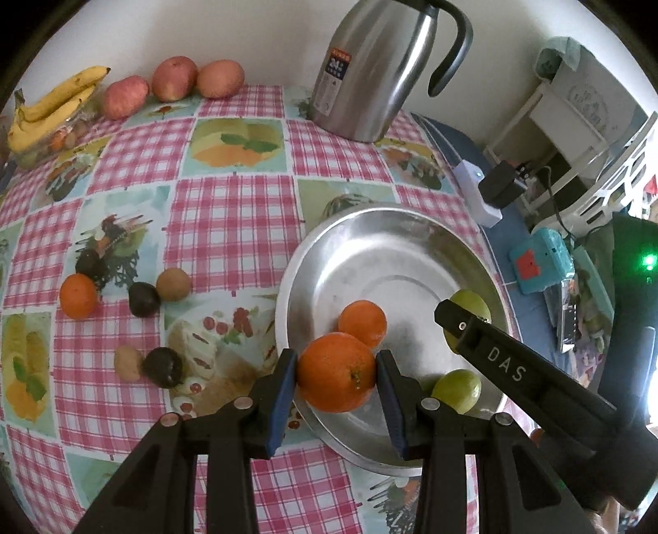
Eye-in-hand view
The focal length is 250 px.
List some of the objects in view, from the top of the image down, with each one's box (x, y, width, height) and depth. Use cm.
white power strip: [453, 160, 49, 68]; 32.3 cm
metal bowl: [275, 204, 234, 272]; 23.9 cm
black round fruit: [128, 282, 33, 36]; 14.1 cm
green fruit: [443, 289, 48, 65]; 16.8 cm
small orange fruit: [338, 300, 49, 49]; 17.4 cm
black round fruit: [141, 347, 42, 42]; 13.0 cm
green fruit: [431, 369, 51, 45]; 17.0 cm

